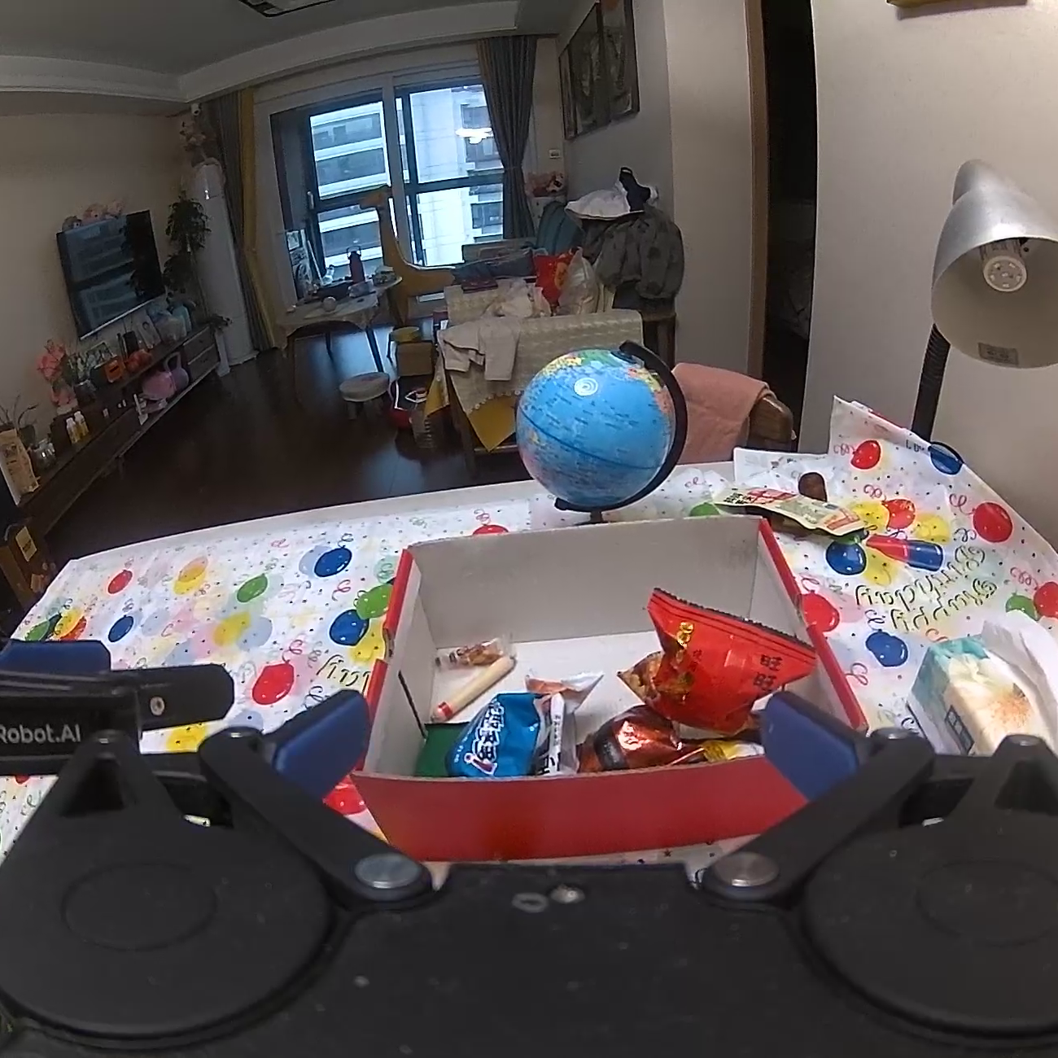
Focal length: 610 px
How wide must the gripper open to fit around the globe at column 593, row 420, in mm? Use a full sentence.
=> For the globe at column 593, row 420, the width is 132 mm.
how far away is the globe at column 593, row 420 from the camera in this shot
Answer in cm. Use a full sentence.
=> The globe at column 593, row 420 has a depth from the camera of 46.6 cm.
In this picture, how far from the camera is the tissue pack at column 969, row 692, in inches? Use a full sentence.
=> The estimated depth of the tissue pack at column 969, row 692 from the camera is 13.1 in.
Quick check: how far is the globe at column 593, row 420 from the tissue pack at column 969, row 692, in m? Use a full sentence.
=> A string stretched from the globe at column 593, row 420 to the tissue pack at column 969, row 692 would measure 0.343 m.
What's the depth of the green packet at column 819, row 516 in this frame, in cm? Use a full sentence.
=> The distance between the lens and the green packet at column 819, row 516 is 58.0 cm.
